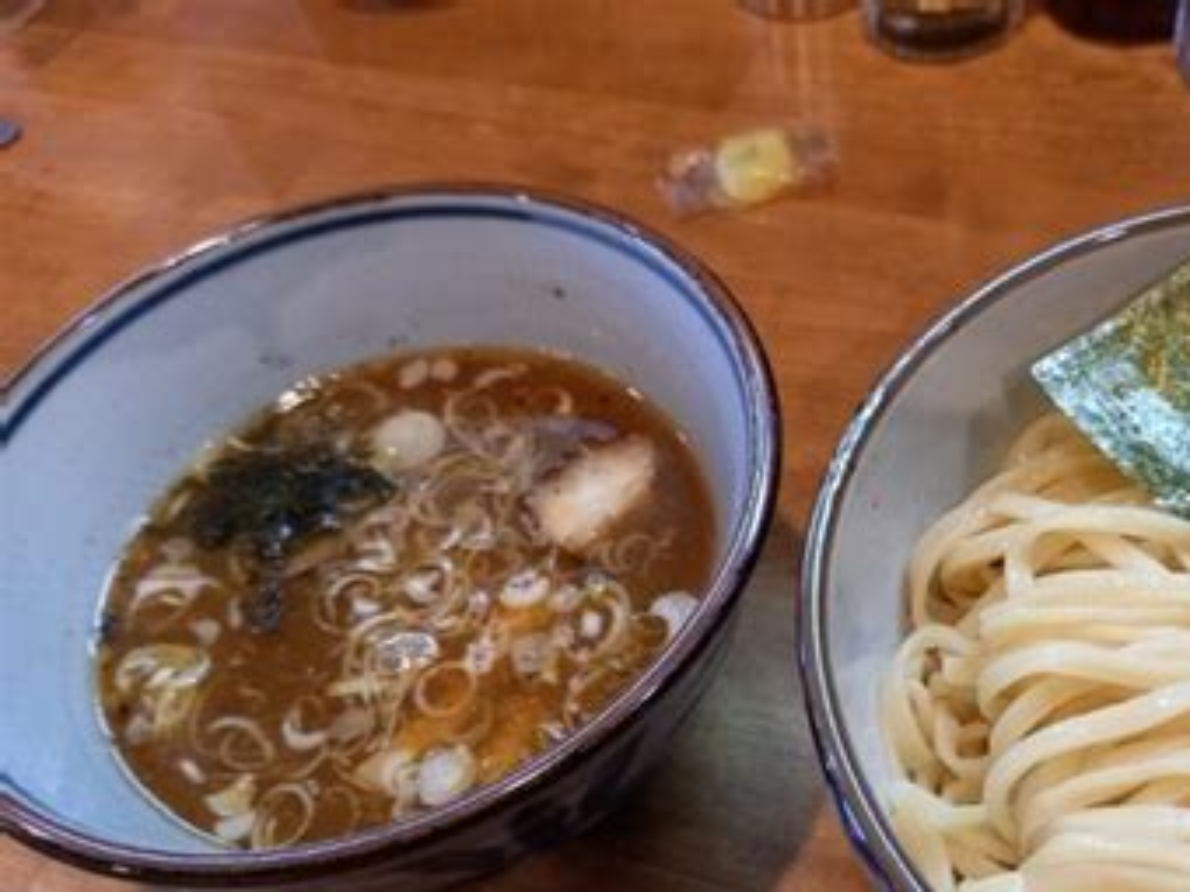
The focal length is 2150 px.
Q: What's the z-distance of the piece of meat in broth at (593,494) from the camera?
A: 417 mm
